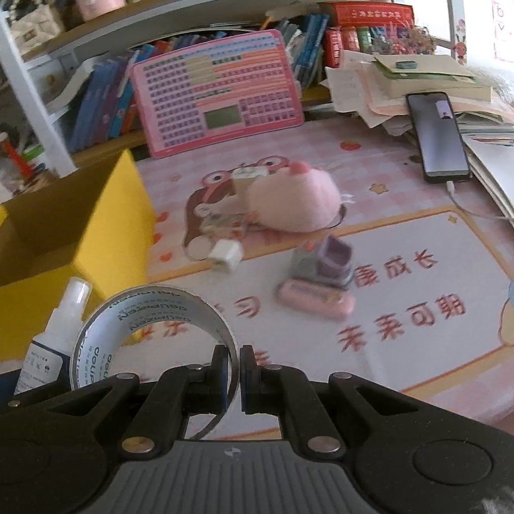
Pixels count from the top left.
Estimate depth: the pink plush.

About 31.3 cm.

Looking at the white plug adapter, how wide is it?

About 3.4 cm.

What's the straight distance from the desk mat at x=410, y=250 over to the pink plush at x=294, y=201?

About 14.1 cm.

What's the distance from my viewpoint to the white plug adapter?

About 33.0 cm.

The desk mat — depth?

About 30.6 cm.

